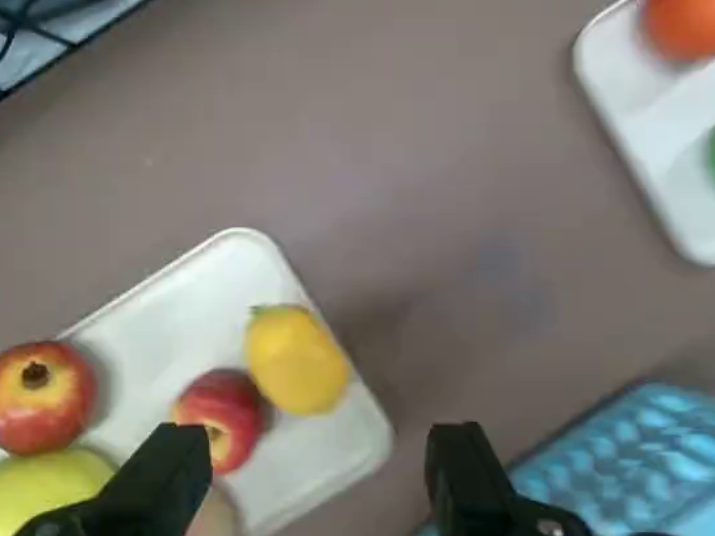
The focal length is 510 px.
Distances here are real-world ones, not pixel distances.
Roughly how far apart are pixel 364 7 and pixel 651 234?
287mm

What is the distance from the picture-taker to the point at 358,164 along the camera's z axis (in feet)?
1.292

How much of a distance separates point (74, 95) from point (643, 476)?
47.0 centimetres

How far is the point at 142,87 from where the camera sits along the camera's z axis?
38.4 centimetres

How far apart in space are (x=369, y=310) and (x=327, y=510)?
16.8 cm

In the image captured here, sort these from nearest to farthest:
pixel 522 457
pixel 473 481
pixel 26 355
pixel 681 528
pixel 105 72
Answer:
pixel 473 481
pixel 681 528
pixel 26 355
pixel 105 72
pixel 522 457

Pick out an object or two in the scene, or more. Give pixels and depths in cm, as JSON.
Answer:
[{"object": "red apple", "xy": [220, 415], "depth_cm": 34.6}, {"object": "lemon", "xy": [297, 360], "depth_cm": 34.5}]

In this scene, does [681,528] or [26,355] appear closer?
[681,528]

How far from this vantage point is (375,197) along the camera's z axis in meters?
0.396

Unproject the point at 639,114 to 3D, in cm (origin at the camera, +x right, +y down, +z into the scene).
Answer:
(22.1, -12.0, 39.8)

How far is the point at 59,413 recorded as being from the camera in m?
0.339

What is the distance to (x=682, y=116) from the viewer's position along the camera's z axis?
40.0 cm

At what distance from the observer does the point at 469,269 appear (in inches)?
15.84

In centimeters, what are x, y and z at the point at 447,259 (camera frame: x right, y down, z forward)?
(7.1, -0.7, 40.1)

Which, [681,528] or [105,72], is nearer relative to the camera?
[681,528]

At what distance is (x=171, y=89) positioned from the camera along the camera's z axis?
385 mm

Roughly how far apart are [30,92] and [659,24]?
46.1 cm

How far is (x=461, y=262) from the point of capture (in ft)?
1.318
